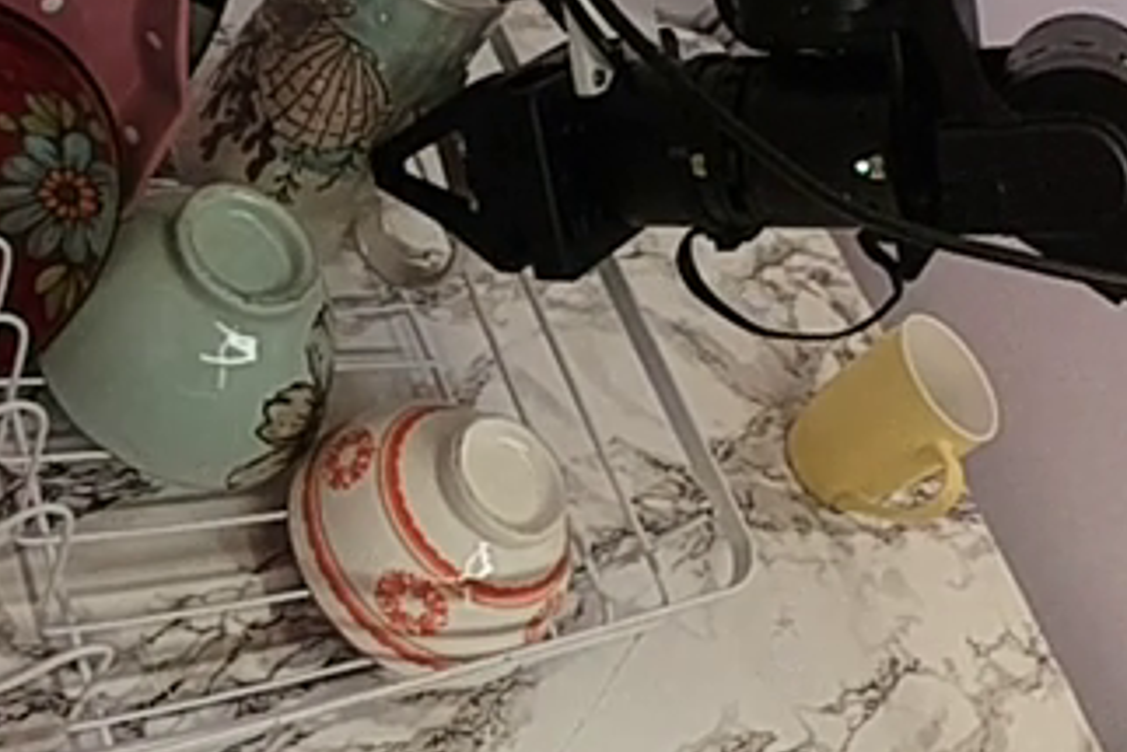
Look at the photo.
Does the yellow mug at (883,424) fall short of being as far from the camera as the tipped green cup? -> no
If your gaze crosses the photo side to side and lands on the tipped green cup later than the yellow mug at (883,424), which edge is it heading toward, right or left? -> left
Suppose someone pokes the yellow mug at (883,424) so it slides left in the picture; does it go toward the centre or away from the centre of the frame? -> toward the centre
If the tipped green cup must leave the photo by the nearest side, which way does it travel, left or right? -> left
